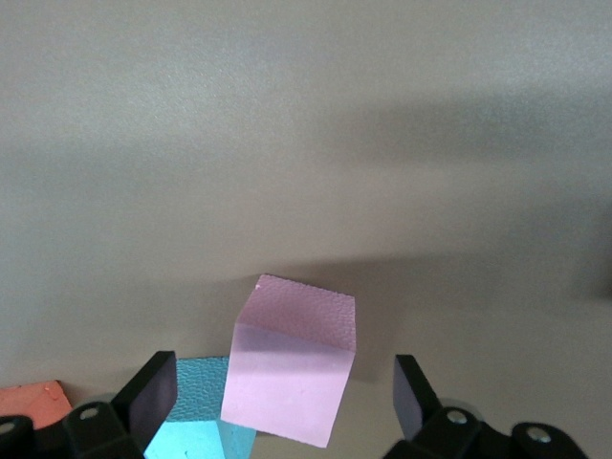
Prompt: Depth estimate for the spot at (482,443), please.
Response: 99 millimeters

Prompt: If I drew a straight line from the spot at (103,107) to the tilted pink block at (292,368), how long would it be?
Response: 178 millimeters

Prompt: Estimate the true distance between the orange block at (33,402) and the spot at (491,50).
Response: 359 millimeters

